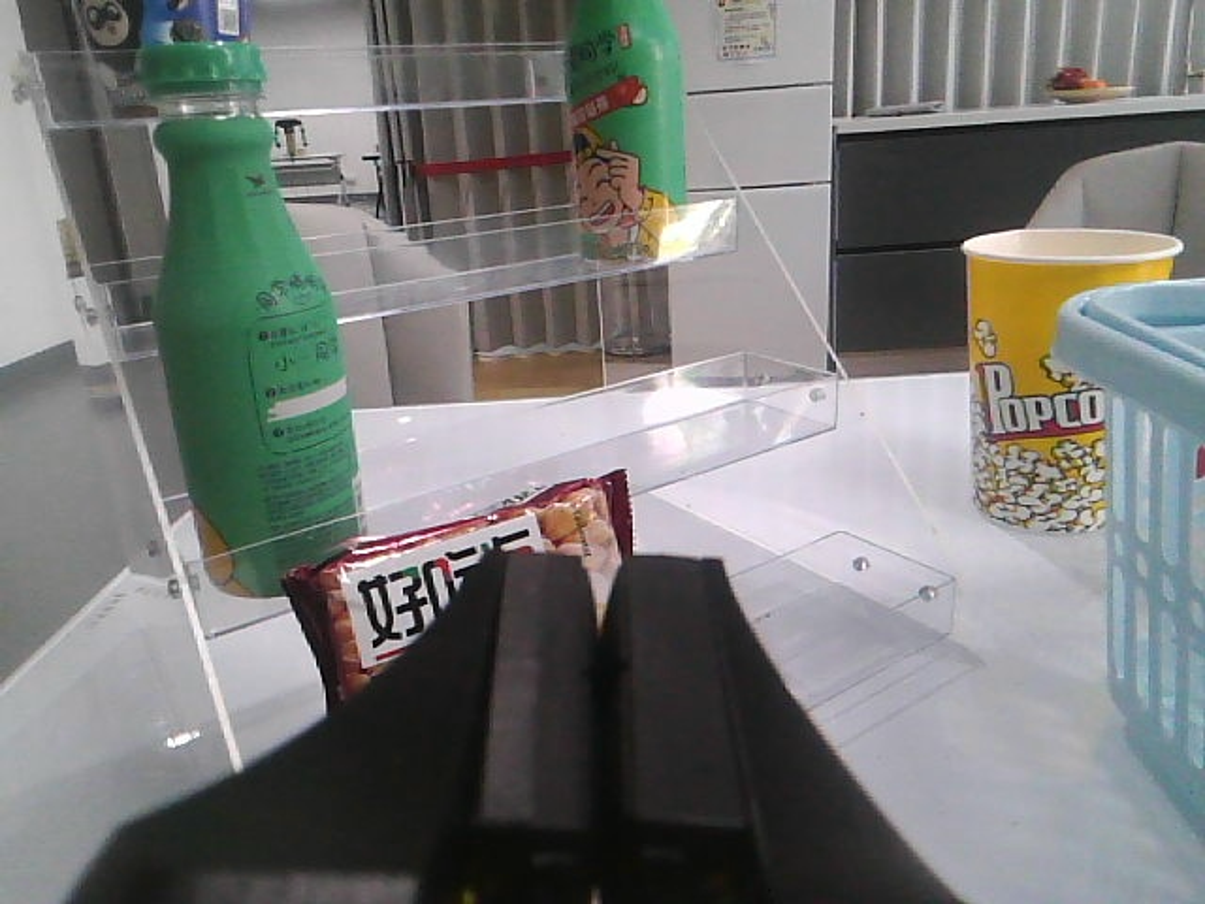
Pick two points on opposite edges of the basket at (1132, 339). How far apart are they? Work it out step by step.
True size ≈ 18.9 cm
Edges: (1129, 285), (1129, 739)
Size in pixels = 739 - 285 = 454 px
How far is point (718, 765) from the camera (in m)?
0.07
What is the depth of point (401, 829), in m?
0.06
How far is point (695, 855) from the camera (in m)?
0.07
